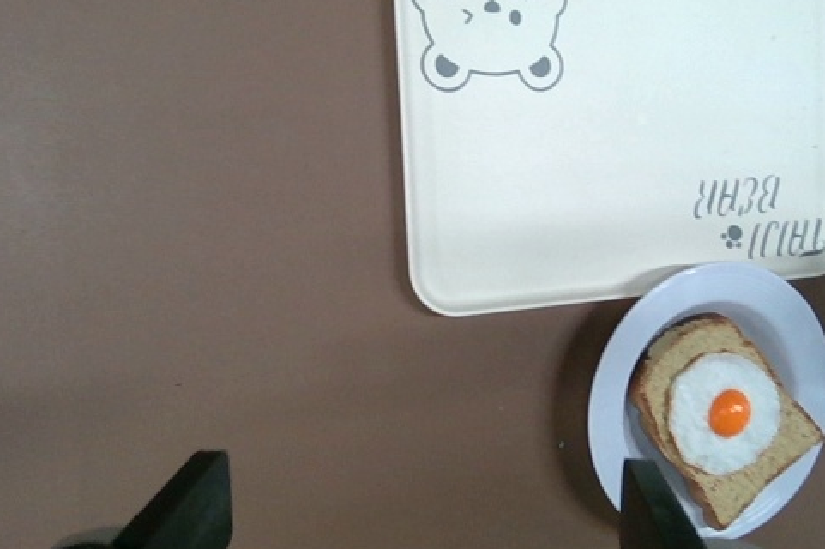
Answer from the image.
**Question:** In relation to the cream bear tray at (625, 102), is the plate at (769, 311) right or left in the image?
**Answer:** Right

**Question:** is the fried egg more than 4 cm across
**Answer:** Yes

**Question:** Tell me whether the cream bear tray at (625, 102) needs to go down or up in the image to reach the bread.
**Answer:** Down

**Question:** Considering the gripper fingers open to 40 cm, is the bread narrow enough to fit between them?
**Answer:** Yes

**Question:** To be placed on the plate at (769, 311), does the cream bear tray at (625, 102) have to go down or up in the frame?
**Answer:** Down

**Question:** Which way does the fried egg have to go in the picture to reach the cream bear tray at (625, 102)? Up or down?
**Answer:** Up

